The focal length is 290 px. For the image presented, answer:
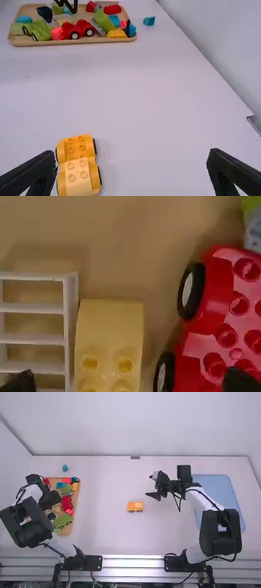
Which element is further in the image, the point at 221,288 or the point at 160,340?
the point at 160,340

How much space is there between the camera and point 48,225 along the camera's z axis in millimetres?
141

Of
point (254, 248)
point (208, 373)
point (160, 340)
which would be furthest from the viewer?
point (160, 340)

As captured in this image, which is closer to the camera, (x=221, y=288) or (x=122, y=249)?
(x=221, y=288)

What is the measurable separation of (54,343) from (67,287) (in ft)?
0.099

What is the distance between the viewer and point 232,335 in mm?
134

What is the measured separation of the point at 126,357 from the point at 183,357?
2.8 cm

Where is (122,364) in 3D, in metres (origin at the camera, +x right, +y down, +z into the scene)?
(-0.004, 0.034, 0.139)

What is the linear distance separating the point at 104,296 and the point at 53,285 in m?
0.027

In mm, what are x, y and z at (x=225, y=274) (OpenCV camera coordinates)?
(41, -9, 124)

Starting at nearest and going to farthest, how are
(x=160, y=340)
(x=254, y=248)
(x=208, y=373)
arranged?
1. (x=254, y=248)
2. (x=208, y=373)
3. (x=160, y=340)

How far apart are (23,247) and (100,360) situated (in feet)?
0.225

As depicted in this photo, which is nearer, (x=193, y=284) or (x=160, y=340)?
(x=193, y=284)

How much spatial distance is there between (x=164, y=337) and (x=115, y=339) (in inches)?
1.31

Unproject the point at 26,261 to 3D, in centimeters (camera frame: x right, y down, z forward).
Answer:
(-5.3, -1.7, 14.6)

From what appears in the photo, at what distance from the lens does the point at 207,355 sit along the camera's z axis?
0.454ft

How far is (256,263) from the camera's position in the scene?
0.125 m

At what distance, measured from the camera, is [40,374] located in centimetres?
15.9

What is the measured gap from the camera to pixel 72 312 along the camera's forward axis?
14.5cm

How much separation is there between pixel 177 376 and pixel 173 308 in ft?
0.114

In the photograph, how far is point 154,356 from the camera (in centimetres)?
16.1

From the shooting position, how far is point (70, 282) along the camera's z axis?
14.1 centimetres

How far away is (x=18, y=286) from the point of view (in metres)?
0.149
